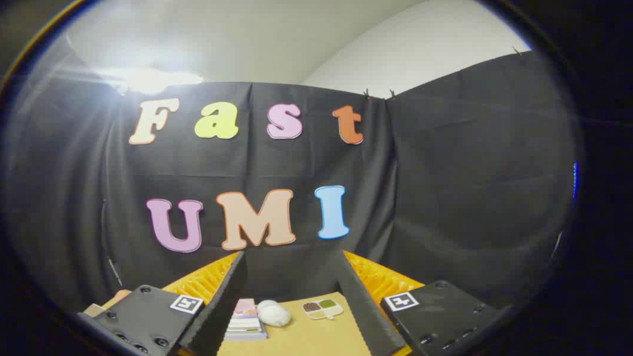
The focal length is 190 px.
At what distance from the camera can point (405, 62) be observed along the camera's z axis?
3.291 feet

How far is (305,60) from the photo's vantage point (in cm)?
205.4

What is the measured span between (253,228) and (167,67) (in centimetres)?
261.3

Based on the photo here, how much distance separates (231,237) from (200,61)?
241.7cm

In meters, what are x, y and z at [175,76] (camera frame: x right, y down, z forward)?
(-1.849, -1.600, 1.750)

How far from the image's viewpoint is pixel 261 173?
92.0 centimetres

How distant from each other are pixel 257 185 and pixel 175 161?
455mm

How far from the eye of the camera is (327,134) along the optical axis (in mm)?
1063

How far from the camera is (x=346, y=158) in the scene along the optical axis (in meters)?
1.09

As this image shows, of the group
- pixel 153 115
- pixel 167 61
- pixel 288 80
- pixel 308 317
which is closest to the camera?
pixel 308 317

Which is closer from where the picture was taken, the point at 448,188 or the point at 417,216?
the point at 448,188

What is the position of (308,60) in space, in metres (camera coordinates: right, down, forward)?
(-0.054, -1.708, 2.058)

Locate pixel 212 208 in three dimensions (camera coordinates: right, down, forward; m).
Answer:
(-0.492, 0.169, 0.826)

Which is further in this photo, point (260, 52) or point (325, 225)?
point (260, 52)

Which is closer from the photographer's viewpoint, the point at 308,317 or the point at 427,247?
the point at 308,317

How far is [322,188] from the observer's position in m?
1.01

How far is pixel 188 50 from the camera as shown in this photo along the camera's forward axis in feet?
4.60

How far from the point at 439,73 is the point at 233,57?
2228mm

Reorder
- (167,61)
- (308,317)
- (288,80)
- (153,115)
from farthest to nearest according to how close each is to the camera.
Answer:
1. (288,80)
2. (167,61)
3. (153,115)
4. (308,317)

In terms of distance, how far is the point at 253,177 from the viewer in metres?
0.91

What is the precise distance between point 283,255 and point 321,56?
2.44 m

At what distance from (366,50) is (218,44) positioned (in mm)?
1604

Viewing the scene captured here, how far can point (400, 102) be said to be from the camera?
3.554 ft
